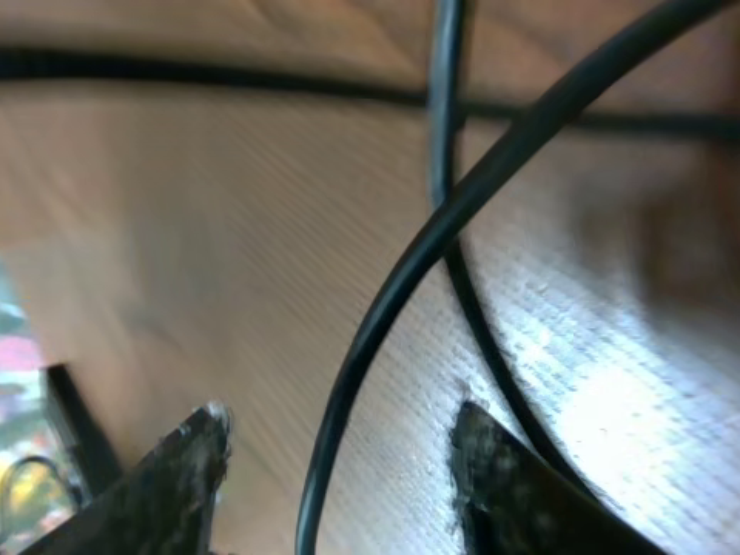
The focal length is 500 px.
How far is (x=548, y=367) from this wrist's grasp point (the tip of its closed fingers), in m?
0.067

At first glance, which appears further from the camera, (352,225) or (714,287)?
(352,225)

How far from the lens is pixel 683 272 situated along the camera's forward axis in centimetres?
10.8

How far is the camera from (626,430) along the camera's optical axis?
12.2cm

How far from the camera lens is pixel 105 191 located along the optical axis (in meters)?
0.323

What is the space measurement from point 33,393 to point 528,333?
41.67 inches

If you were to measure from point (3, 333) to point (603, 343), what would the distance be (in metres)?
0.971

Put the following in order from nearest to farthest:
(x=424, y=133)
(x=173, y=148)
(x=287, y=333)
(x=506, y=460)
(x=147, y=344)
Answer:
1. (x=506, y=460)
2. (x=424, y=133)
3. (x=287, y=333)
4. (x=173, y=148)
5. (x=147, y=344)

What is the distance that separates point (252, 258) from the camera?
0.215 meters

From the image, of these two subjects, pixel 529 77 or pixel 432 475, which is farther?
pixel 432 475

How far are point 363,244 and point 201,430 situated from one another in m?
0.097

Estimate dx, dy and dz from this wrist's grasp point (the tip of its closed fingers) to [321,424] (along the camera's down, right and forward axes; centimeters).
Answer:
(2.4, -1.0, 10.2)

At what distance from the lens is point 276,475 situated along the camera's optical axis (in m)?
0.234

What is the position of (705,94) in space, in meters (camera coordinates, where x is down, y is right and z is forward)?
(-0.035, 0.063, 0.100)

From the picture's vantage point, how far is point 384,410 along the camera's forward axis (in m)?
0.176

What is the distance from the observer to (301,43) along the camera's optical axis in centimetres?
17.1

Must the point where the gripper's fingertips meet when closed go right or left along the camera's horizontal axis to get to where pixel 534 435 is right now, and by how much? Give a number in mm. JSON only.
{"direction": "right", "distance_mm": 53}

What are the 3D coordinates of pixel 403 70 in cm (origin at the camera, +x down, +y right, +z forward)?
(-6.0, 0.9, 14.5)

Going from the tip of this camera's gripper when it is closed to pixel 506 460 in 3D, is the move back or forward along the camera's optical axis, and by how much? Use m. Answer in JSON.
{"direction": "back", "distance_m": 0.022}

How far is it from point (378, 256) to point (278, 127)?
0.067 metres

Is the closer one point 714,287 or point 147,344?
point 714,287

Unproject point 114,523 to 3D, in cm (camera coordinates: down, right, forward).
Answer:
(2.9, -3.0, 5.5)

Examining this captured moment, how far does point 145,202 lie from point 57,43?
16.9 cm

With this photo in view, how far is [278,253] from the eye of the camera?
20.1 cm

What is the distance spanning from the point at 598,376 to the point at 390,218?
0.072 m

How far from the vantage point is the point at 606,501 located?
0.418ft

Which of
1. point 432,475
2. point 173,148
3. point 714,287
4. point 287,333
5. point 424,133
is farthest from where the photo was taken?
point 173,148
